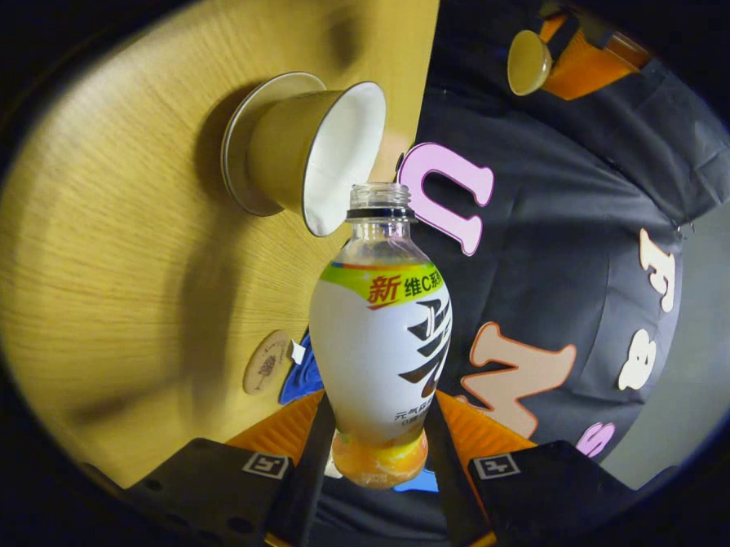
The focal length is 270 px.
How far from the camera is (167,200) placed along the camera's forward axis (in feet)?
0.322

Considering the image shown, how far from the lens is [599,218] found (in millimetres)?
513

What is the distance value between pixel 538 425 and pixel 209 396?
31.67 inches

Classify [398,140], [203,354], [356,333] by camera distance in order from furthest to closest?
1. [398,140]
2. [203,354]
3. [356,333]

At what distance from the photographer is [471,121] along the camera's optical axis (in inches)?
23.23

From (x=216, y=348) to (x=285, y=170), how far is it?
0.176 metres

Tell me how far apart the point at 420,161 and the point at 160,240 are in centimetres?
67.3

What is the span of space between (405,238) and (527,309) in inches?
25.38

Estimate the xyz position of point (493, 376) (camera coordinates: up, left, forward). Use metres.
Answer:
(-0.297, -0.322, 0.557)

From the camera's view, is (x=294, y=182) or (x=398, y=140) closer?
(x=294, y=182)

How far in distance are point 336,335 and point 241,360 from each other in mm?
213

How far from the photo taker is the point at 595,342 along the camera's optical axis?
20.53 inches

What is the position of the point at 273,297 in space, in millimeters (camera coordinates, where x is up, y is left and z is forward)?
(-29, 99, 268)

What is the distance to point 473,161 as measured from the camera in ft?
1.992

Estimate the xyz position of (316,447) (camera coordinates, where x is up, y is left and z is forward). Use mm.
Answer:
(-77, 20, 80)

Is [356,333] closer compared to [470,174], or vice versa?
[356,333]

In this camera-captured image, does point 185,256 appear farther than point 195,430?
No

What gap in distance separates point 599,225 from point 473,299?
1.569ft

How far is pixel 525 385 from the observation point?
53.3cm

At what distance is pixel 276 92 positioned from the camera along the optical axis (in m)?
0.099

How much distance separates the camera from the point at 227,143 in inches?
3.69

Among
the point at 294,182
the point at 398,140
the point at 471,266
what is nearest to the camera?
the point at 294,182

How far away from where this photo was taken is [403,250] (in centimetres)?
9.4
